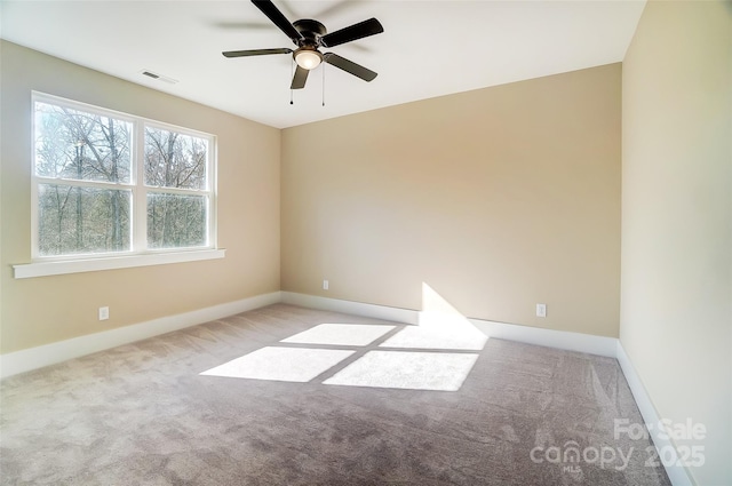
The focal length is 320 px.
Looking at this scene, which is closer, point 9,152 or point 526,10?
point 526,10

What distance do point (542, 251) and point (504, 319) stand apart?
0.83 m

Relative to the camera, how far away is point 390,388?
2.50m

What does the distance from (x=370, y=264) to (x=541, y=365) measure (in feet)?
7.53

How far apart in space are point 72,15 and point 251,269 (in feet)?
10.5

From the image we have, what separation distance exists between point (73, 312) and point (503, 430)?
3.78 meters

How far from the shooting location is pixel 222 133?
431 centimetres

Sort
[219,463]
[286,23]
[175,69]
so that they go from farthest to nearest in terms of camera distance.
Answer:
[175,69], [286,23], [219,463]

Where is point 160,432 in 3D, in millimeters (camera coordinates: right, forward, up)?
(-1230, 1940, -1138)

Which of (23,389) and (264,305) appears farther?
(264,305)

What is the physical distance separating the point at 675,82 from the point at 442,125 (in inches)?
90.1

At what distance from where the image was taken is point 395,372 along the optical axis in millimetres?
2775

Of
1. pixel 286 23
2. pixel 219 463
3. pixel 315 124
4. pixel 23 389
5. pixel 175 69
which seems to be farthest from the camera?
pixel 315 124

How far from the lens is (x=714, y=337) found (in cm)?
128

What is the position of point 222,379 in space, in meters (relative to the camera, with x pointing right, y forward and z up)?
(-1.17, 2.63, -1.11)

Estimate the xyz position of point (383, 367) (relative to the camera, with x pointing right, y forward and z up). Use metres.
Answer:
(0.16, 2.86, -1.10)

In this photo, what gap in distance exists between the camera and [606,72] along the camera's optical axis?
2.96 m

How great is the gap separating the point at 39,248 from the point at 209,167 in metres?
1.92

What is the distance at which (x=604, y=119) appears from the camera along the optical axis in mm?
2973

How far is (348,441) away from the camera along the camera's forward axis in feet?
6.15

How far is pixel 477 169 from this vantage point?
3.59 m

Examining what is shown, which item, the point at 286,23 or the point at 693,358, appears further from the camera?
the point at 286,23

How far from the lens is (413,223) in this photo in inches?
159
